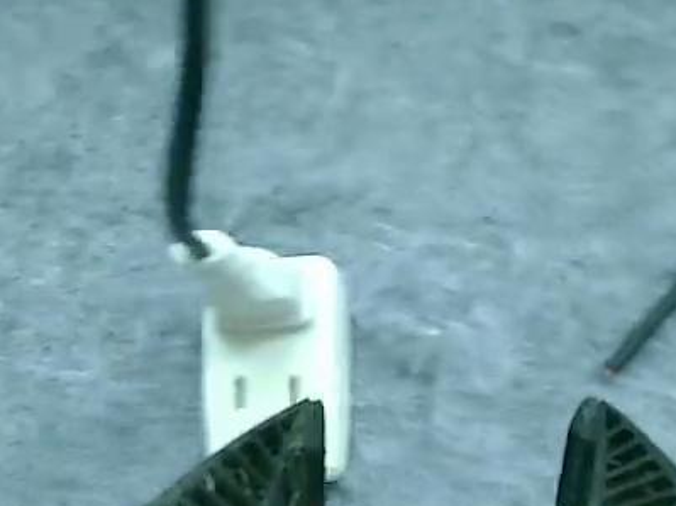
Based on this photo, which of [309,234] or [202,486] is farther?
[309,234]

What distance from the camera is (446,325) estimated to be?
0.583 feet

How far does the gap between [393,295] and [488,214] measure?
0.100ft

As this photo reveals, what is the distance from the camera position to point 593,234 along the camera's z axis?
0.178 meters

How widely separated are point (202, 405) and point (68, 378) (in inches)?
1.39

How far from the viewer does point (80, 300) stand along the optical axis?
19.8cm

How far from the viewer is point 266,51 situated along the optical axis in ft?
0.696

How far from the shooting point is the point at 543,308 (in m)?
0.174

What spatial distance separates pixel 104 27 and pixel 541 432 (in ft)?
0.535

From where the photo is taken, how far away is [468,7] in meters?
0.204

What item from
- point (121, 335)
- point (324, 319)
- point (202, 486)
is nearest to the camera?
point (202, 486)

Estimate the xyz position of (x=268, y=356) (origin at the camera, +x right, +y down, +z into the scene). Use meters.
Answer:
(-0.015, 0.022, 0.163)

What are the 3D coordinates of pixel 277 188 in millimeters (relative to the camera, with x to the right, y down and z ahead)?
(-16, -16, 198)

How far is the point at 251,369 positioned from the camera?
0.536 ft

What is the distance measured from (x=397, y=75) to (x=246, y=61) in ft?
0.137

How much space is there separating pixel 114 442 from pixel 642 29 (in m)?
0.166

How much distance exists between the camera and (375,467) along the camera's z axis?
0.170m

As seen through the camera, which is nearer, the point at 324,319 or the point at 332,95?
the point at 324,319

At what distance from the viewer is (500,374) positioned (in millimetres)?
172

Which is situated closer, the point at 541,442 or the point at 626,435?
the point at 626,435

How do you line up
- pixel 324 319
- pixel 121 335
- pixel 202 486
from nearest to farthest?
pixel 202 486 < pixel 324 319 < pixel 121 335

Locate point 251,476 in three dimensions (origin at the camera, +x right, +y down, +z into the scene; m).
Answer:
(-0.012, 0.032, 0.108)

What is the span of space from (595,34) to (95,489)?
6.54 inches
